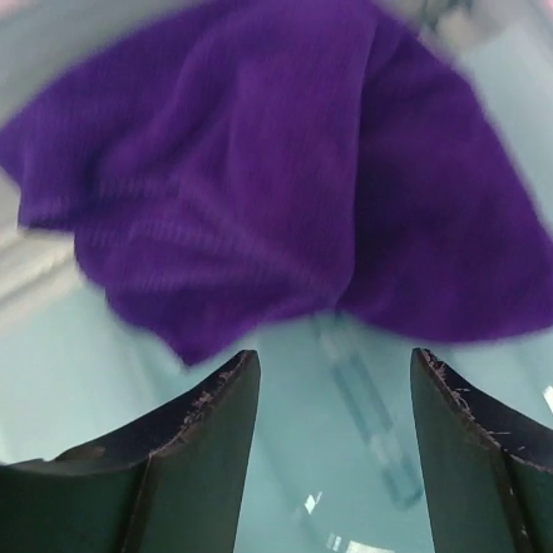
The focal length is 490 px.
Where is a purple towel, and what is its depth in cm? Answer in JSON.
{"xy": [257, 162], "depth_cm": 17.5}
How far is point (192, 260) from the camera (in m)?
0.20
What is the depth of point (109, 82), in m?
0.18
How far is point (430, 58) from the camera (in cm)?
21.7
